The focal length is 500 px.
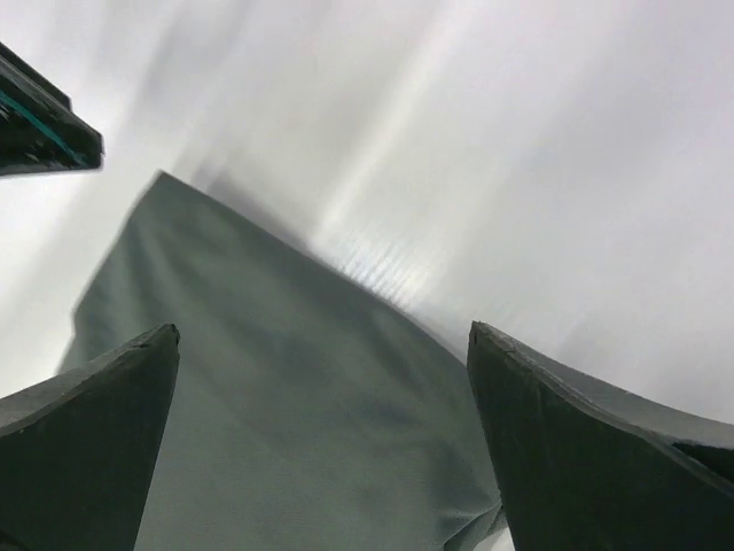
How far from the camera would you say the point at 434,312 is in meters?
0.230

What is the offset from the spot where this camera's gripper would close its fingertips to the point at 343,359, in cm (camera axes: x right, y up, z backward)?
(0.2, -2.3, -8.8)

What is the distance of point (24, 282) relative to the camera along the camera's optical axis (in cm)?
31.8

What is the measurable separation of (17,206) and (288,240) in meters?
0.219

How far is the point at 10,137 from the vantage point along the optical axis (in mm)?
151

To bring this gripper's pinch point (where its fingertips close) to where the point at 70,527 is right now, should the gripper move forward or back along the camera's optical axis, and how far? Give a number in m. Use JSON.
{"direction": "back", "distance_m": 0.066}

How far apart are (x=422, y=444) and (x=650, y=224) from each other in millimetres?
132

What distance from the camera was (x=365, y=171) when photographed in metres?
0.248

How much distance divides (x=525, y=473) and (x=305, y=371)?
14.7 centimetres

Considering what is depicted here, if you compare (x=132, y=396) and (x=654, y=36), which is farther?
(x=654, y=36)

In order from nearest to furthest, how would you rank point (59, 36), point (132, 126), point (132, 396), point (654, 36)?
point (132, 396) → point (654, 36) → point (132, 126) → point (59, 36)

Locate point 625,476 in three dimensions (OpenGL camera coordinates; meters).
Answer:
(0.037, -0.029, -0.074)

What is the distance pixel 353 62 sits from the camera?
0.255 metres

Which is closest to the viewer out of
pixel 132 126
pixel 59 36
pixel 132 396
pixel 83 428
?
pixel 83 428

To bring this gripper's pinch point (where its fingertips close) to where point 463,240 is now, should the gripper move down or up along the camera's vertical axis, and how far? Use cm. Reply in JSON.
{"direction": "up", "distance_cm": 3.4}

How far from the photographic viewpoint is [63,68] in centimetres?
32.6

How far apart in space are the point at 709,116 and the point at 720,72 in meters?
0.017

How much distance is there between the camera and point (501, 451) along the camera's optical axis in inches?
4.91

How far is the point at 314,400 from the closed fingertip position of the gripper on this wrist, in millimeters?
101

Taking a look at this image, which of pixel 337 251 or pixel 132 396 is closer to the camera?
pixel 132 396

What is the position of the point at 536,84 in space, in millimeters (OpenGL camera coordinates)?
(74, 85, -226)

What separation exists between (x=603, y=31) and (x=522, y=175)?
6.8cm

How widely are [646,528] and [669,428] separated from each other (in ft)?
0.047

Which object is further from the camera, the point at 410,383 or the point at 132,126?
the point at 132,126

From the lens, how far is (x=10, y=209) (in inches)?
13.00

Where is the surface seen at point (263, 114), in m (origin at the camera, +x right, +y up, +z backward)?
(-0.058, 0.089, -0.270)

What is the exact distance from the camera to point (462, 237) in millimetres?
229
